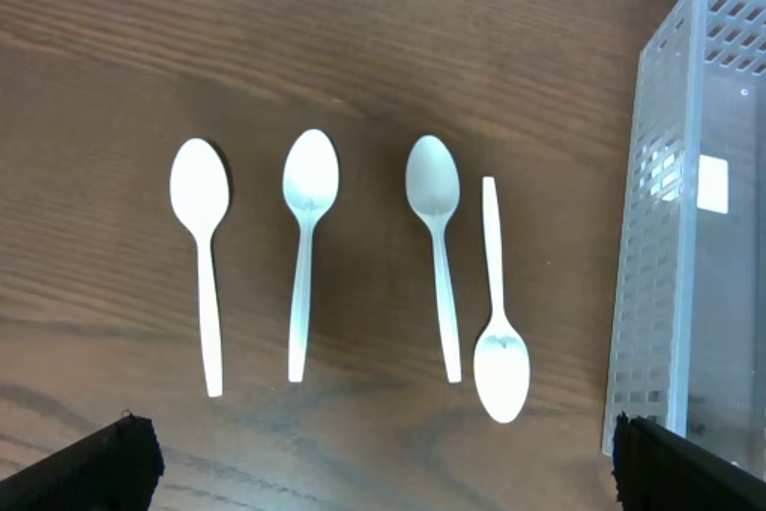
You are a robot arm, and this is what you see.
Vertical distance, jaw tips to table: 0.22m
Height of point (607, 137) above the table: 0.00m
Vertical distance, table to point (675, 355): 0.08m
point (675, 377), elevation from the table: 0.08m
